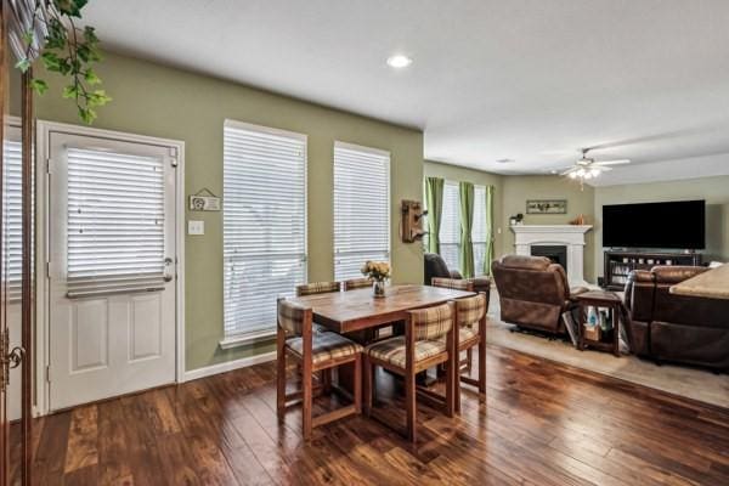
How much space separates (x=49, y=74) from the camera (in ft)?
8.57

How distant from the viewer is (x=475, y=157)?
6828 mm

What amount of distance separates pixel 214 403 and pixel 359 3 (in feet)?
9.81

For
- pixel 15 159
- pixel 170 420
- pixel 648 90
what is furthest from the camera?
pixel 648 90

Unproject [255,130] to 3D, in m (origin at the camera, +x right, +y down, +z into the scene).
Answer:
(-1.06, -1.10, 3.56)

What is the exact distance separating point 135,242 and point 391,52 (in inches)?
101

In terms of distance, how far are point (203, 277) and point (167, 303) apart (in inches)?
14.0

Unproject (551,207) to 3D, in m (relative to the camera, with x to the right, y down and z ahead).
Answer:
(4.40, -0.85, 8.61)

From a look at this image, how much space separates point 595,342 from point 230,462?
374 cm

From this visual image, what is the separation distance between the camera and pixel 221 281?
340 cm

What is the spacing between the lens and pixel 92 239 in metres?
2.78

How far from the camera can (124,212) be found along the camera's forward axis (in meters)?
2.90

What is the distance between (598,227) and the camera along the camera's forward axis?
324 inches

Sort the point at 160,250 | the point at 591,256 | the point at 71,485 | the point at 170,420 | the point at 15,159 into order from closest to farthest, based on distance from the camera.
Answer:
the point at 15,159 → the point at 71,485 → the point at 170,420 → the point at 160,250 → the point at 591,256

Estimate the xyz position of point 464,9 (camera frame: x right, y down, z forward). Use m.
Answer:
(0.64, -1.50, 2.34)

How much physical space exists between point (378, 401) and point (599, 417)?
5.13ft

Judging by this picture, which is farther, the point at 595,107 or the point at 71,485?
the point at 595,107

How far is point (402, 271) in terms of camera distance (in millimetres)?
4906

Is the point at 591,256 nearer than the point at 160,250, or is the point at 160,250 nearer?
the point at 160,250

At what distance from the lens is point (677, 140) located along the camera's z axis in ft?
18.0

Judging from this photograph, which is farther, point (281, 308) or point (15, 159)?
point (281, 308)

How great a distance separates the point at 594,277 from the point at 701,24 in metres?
6.81

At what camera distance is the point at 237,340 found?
3.45 m
